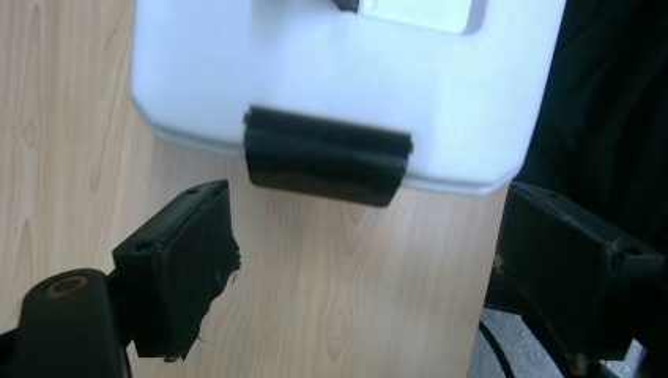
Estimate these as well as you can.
- What depth does the camera see the spot at (35, 260) at, in millimeters?
- The camera sees the spot at (35, 260) at a depth of 298 millimeters.
- Let me know the depth of the spot at (204, 172). I need it in millimeters.
- From the lens, the spot at (204, 172) is about 290 millimeters away.
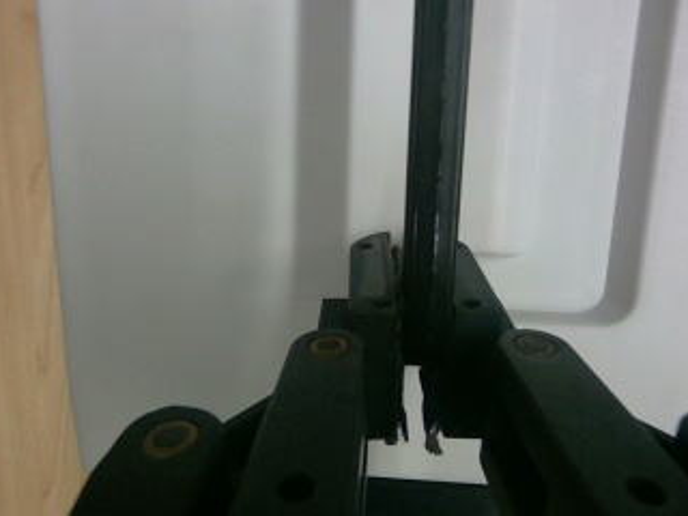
- What depth does the camera see the spot at (20, 254) at, in millimeters?
- The camera sees the spot at (20, 254) at a depth of 291 millimeters.
- Let me know the depth of the spot at (39, 153). I need it in millimeters.
- From the lens, the spot at (39, 153) is about 278 millimeters away.
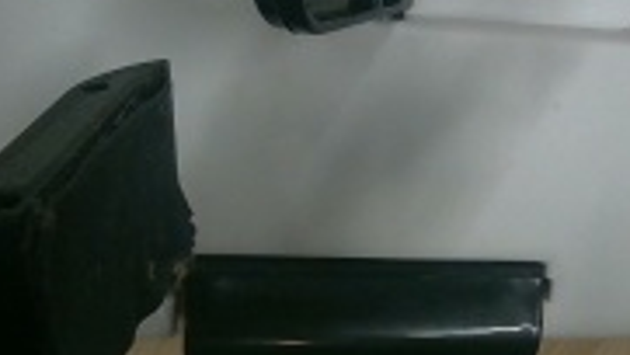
- What depth does the camera see the spot at (5, 5) at, in millimeters?
- The camera sees the spot at (5, 5) at a depth of 125 millimeters.
- Let me know the depth of the spot at (161, 19). I need it in millimeters.
- From the lens, the spot at (161, 19) is about 128 millimeters away.
